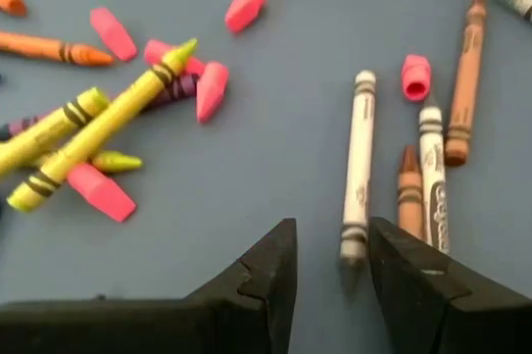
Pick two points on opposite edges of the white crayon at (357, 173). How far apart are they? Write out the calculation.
Actual size ≈ 8.9 cm
Endpoints: (350, 296), (364, 70)
Size in pixels = √((364 - 350)² + (296 - 70)²) = 226 px
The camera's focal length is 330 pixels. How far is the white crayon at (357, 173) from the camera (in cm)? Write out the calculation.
Depth = focal length · actual size / size in pixels = 330 · 8.9 / 226 = 13.0 cm
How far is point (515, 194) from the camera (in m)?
0.121
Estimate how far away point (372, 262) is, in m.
0.103
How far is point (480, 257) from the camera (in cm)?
11.3
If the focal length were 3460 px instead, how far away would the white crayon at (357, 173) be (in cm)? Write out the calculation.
Depth = focal length · actual size / size in pixels = 3460 · 8.9 / 226 = 136.3 cm
